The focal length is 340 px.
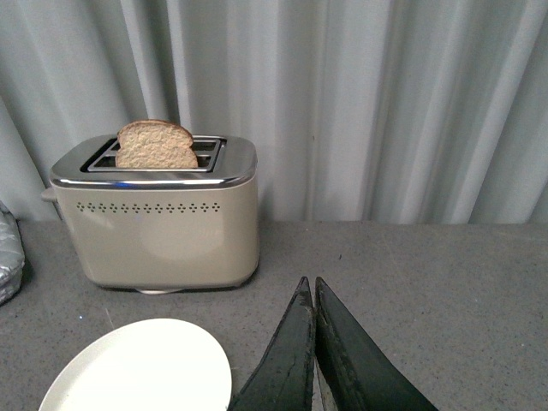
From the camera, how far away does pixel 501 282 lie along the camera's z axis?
514 millimetres

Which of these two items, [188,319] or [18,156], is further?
[18,156]

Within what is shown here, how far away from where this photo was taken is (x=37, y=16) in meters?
0.47

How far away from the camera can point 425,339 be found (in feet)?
1.39

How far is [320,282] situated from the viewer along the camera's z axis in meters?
0.10

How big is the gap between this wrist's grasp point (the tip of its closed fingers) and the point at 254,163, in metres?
0.35

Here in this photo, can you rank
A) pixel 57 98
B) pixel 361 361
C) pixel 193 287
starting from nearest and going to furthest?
pixel 361 361
pixel 193 287
pixel 57 98

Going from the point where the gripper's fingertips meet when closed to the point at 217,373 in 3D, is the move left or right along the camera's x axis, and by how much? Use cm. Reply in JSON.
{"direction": "left", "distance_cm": 7.0}

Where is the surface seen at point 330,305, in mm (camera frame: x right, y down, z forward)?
(14, 24, 85)

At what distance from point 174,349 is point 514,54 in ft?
2.04

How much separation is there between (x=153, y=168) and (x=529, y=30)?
549 mm

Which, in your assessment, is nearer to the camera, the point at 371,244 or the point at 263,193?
the point at 371,244

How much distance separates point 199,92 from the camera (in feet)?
1.86

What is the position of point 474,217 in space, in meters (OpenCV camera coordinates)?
(0.402, 0.017, 0.680)

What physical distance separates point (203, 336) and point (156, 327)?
63 millimetres

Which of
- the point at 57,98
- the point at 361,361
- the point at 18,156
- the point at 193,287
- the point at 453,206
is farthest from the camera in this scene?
the point at 453,206

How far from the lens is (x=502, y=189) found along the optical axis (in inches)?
25.75

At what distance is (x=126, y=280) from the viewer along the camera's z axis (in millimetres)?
465

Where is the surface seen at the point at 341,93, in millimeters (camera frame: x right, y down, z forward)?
(109, -190, 557)

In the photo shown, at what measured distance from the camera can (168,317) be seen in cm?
45.1

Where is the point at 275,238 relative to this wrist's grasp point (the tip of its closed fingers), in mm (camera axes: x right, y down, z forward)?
(-7, 29, 505)

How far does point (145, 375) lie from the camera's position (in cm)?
37.6

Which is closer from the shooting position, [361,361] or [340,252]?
[361,361]

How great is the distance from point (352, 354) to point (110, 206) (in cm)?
39.6

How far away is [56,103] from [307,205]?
1.558ft

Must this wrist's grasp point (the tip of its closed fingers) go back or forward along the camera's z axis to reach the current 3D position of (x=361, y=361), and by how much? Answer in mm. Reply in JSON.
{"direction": "back", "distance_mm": 33}

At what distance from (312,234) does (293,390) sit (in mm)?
565
